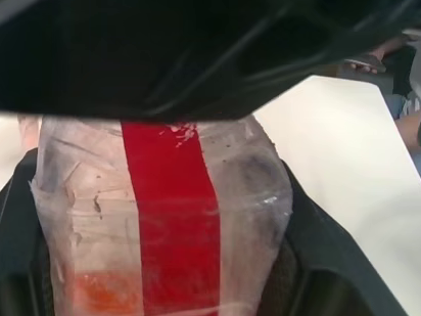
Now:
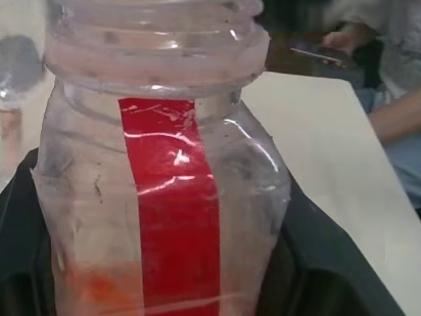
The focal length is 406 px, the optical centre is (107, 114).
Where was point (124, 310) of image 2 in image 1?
moved
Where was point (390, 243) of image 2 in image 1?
[414, 252]
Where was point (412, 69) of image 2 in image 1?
out of view
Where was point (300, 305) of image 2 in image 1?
on the gripper
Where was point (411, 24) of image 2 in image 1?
out of view
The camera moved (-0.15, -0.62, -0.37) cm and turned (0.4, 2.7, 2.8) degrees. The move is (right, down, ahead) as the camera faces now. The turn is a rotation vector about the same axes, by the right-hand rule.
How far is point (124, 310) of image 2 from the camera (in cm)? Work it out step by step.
In image 1: it moved, so can't triangulate
Depth ≈ 6.4 cm
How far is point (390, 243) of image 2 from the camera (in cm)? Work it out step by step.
In image 1: (414, 252)
Lens distortion: too large to triangulate
Depth ≈ 28.1 cm
